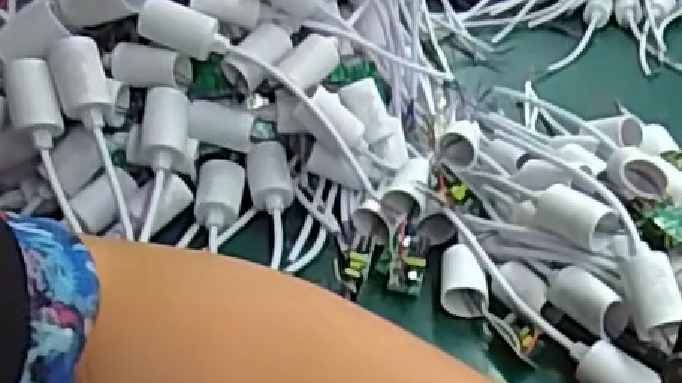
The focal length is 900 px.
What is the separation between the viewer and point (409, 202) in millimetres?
590

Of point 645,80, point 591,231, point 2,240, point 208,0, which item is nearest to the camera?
point 2,240

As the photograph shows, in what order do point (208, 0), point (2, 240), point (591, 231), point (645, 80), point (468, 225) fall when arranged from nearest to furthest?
point (2, 240) → point (591, 231) → point (468, 225) → point (208, 0) → point (645, 80)

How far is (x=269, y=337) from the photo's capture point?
326mm

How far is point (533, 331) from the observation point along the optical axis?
511 mm

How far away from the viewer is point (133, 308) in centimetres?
33.3

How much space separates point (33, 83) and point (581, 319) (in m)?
0.36

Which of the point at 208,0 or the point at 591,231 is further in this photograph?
the point at 208,0

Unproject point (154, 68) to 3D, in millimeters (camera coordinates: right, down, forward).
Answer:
(-117, -78, 614)

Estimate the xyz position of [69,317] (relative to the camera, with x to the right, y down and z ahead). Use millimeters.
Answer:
(-90, 43, 317)

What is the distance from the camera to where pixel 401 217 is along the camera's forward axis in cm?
58.9

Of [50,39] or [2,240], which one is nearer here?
[2,240]

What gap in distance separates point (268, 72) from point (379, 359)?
1.084 ft

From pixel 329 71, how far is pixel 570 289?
231 millimetres

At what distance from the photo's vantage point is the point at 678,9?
0.98m

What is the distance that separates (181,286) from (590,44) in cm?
71.6

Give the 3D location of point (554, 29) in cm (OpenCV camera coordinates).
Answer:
(23.3, -17.7, 97.1)

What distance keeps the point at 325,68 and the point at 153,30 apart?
0.11 metres

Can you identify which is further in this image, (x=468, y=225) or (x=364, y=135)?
(x=364, y=135)

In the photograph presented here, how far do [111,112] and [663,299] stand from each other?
1.163 feet

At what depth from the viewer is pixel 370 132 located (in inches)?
25.10

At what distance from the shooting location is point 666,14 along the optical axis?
0.98m

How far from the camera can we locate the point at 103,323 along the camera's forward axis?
1.083 ft
